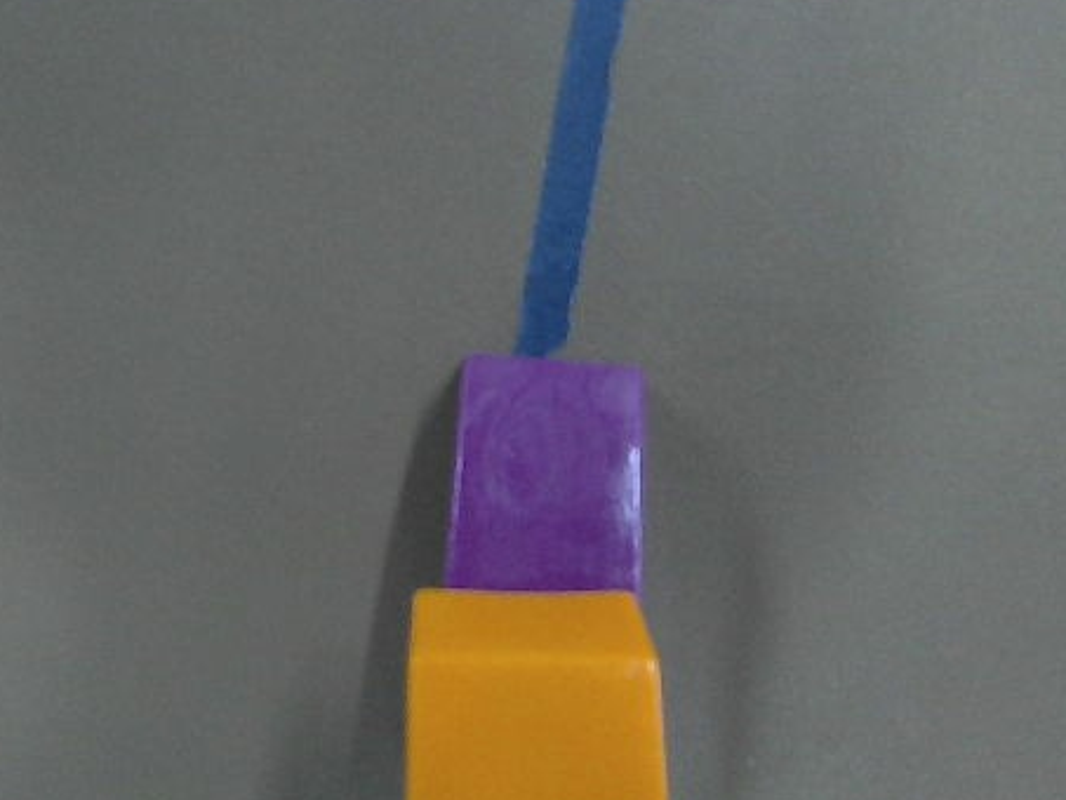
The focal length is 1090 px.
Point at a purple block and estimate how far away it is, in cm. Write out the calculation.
Location: (547, 516)
Opposite edges: (456, 471), (641, 480)
Size in pixels = sqrt((641 - 456)^2 + (480 - 471)^2) = 185 px
Actual size ≈ 3.1 cm
Distance = focal length * actual size / size in pixels = 1090 * 3.1 / 185 = 18.3 cm
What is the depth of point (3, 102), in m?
0.214
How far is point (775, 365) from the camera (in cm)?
20.3
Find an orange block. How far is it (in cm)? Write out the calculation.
Location: (537, 732)
Opposite edges: (408, 729), (662, 729)
Size in pixels = 662 - 408 = 254 px
Actual size ≈ 3.2 cm
Distance = focal length * actual size / size in pixels = 1090 * 3.2 / 254 = 13.7 cm
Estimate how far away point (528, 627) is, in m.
0.146
